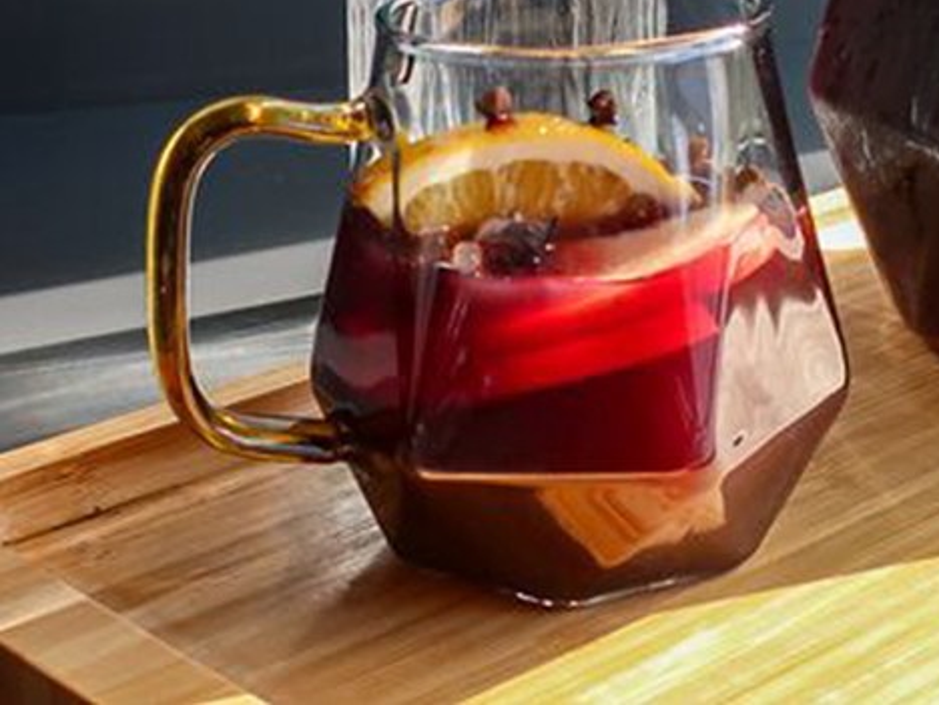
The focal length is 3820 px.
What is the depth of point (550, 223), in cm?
65.1
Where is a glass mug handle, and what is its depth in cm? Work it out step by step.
Location: (175, 266)
Opposite edges: (215, 446), (243, 97)
Size in pixels = √((243 − 215)² + (446 − 97)²) = 350 px
True size ≈ 6.1 cm
Depth = focal length × true size ÷ size in pixels = 3820 × 6.1 ÷ 350 = 66.6 cm
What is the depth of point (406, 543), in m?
0.680
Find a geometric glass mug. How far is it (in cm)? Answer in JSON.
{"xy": [550, 286], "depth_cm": 64.4}
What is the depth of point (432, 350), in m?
0.653
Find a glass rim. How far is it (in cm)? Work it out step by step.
Location: (596, 51)
Opposite edges: (376, 23), (769, 19)
Size in pixels = √((769 − 376)² + (23 − 19)²) = 393 px
True size ≈ 6.8 cm
Depth = focal length × true size ÷ size in pixels = 3820 × 6.8 ÷ 393 = 66.1 cm
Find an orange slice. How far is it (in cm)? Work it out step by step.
Location: (516, 177)
Opposite edges: (356, 185), (689, 185)
Size in pixels = 689 − 356 = 333 px
True size ≈ 5.7 cm
Depth = focal length × true size ÷ size in pixels = 3820 × 5.7 ÷ 333 = 65.4 cm
